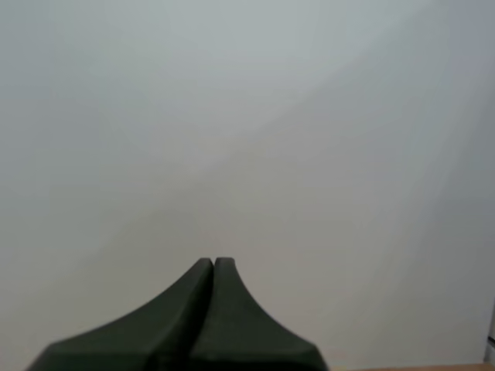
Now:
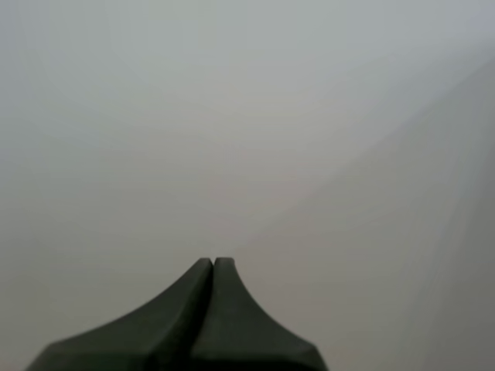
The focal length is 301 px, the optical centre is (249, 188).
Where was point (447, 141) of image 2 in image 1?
[462, 41]
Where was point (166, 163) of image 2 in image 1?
[119, 66]
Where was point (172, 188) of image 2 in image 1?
[128, 98]
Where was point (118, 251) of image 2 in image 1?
[71, 176]
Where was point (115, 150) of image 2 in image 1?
[49, 47]
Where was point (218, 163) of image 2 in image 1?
[184, 66]
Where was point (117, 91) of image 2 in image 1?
out of view
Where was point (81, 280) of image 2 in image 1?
[32, 209]
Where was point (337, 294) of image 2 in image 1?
[321, 218]
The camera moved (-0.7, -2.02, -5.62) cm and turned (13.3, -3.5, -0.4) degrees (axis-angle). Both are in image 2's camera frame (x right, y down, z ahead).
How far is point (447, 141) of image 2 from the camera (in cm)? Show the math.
In image 1: (462, 41)
Lens distortion: small
With the camera's turn undone = (462, 41) rotated by (-13.3, 3.5, 0.4) degrees = (473, 117)
Shift in x = 473 − 447 = 26 px
Pixels from centre = 473 − 249 = 224 px
Depth = (focal length × move right − pixels from centre × move ahead) ÷ shift = (301 × (-0.7) − 224 × (-5.62)) ÷ 26 = (-210.7 − (-1258.88)) ÷ 26 = 1048.18 ÷ 26 = 40.3 cm
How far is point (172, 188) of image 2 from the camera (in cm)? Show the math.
In image 1: (128, 98)
Lens distortion: small
With the camera's turn undone = (128, 98) rotated by (-13.3, 3.5, 0.4) degrees = (154, 171)
Shift in x = 154 − 172 = -18 px
Pixels from centre = 154 − 249 = -95 px
Depth = (focal length × move right − pixels from centre × move ahead) ÷ shift = (301 × (-0.7) − (-95) × (-5.62)) ÷ (-18) = (-210.7 − 533.9) ÷ (-18) = -744.6 ÷ (-18) = 41.4 cm
